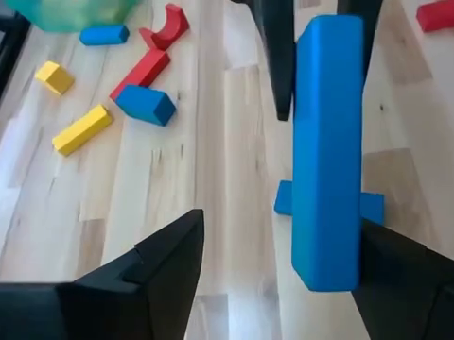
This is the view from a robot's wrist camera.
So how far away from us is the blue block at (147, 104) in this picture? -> Approximately 34.8 cm
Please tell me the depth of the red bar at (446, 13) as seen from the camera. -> Approximately 32.7 cm
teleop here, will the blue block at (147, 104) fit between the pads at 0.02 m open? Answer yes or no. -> No
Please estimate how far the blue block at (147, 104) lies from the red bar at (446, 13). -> Approximately 34.3 cm
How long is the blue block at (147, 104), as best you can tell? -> Approximately 6.6 cm
